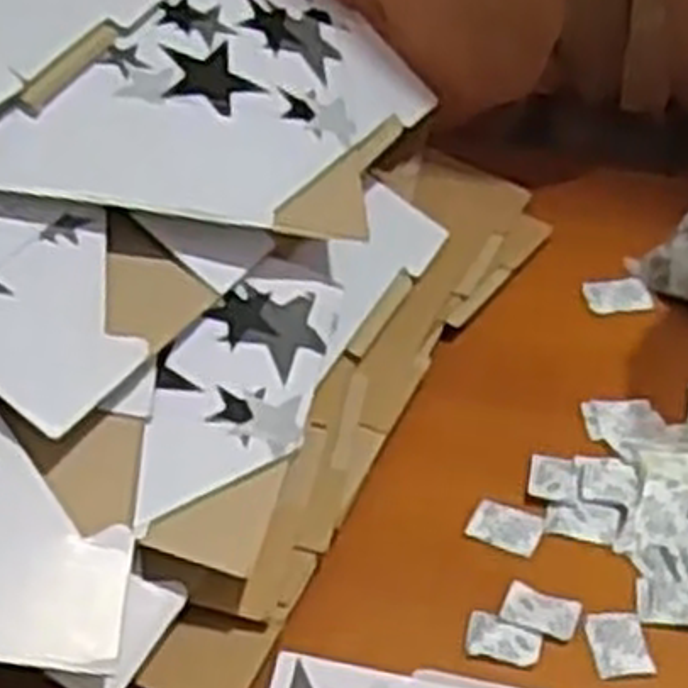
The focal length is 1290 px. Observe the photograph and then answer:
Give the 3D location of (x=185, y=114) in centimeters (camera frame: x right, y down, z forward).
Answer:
(-9.1, -13.0, 75.6)

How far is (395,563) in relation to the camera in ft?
2.346

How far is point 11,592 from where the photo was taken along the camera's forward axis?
1.984 feet

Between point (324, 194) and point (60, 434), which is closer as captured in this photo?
point (60, 434)

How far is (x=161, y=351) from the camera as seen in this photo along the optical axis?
0.708 metres

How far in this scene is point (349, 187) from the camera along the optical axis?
77.3cm

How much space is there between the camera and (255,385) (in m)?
0.713

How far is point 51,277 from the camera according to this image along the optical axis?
689 mm

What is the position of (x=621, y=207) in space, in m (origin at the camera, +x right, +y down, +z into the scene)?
(0.197, -0.095, 0.960)

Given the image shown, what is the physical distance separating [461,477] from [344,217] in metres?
0.165

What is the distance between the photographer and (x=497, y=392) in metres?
0.819

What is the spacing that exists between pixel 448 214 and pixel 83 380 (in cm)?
34.4

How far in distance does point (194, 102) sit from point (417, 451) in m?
0.241

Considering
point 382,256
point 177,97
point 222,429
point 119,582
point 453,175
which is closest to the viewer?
point 119,582

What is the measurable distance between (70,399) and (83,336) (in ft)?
0.129

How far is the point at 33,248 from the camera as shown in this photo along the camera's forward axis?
0.694 meters

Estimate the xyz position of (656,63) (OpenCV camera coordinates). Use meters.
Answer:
(0.210, -0.187, 0.922)

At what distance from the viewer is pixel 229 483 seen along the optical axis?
671 millimetres

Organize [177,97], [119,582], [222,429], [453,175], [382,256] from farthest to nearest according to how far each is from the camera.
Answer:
[453,175]
[382,256]
[177,97]
[222,429]
[119,582]

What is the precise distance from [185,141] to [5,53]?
0.109 metres

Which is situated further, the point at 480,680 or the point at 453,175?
the point at 453,175

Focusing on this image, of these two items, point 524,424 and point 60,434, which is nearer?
point 60,434

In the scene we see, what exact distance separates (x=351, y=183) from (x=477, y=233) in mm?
156
